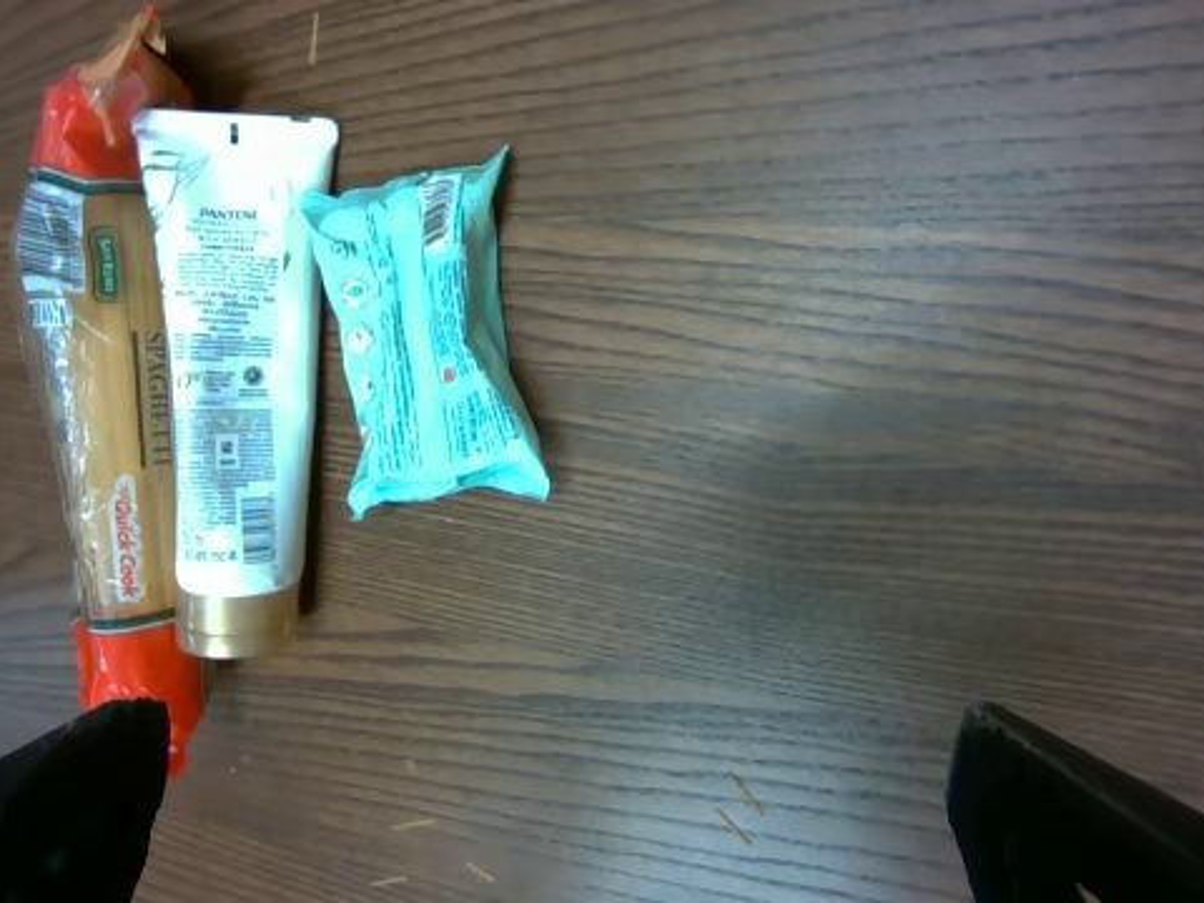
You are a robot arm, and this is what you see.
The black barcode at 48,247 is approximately 25 millimetres in width.
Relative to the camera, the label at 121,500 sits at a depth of 322 millimetres.
